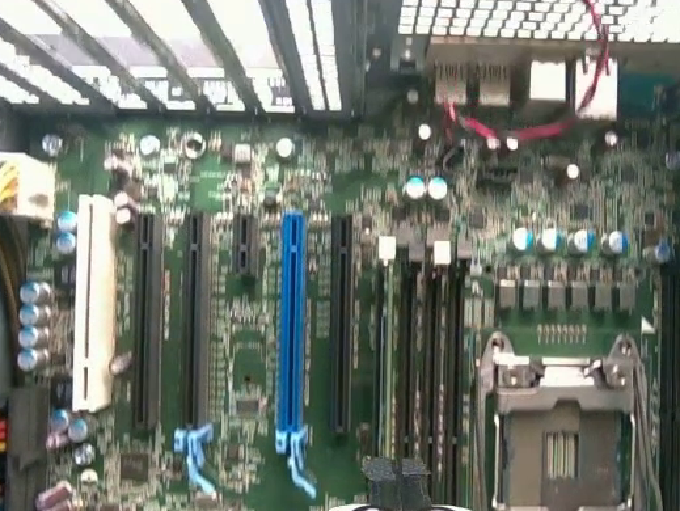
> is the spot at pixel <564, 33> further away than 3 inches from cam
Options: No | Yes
Yes
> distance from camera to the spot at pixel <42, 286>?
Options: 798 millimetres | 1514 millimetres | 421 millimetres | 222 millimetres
222 millimetres
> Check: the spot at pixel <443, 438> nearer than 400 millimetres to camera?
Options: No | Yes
Yes
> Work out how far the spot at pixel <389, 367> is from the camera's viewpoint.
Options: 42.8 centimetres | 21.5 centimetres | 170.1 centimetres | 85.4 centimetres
21.5 centimetres
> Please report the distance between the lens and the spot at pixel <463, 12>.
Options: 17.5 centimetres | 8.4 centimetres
17.5 centimetres
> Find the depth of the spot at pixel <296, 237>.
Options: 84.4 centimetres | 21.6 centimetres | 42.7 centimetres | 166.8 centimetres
21.6 centimetres
